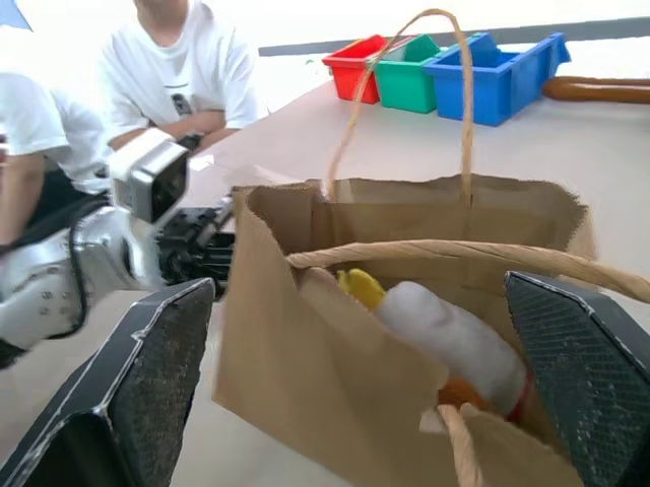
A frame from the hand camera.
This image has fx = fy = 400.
distance camera the white plush toy at pixel (x=451, y=334)
[a] 375 millimetres
[b] 205 millimetres

[b]

Estimate the camera's range to point (x=495, y=97).
[a] 881 millimetres
[b] 513 millimetres

[b]

What's the camera depth reading for point (x=518, y=189)?
[a] 394 millimetres
[b] 222 millimetres

[b]

Which is the more faraway one, point (x=564, y=266) or point (x=314, y=467)?
[a] point (x=314, y=467)
[b] point (x=564, y=266)

[a]

